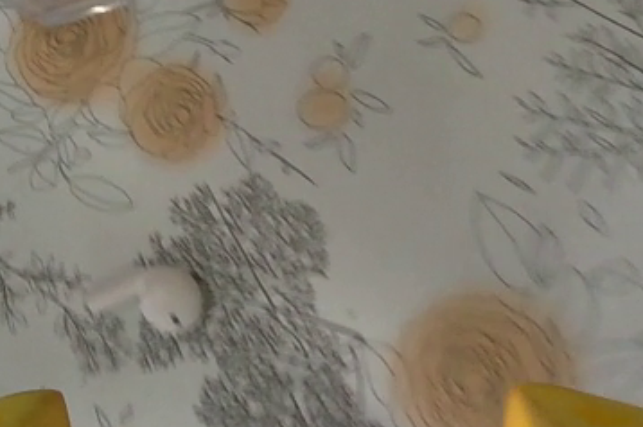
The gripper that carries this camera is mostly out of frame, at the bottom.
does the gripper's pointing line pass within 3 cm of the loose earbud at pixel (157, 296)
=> No
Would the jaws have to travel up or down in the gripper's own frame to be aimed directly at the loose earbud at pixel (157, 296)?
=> Down.
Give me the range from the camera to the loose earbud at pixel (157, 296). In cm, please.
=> Roughly 17.9 cm.
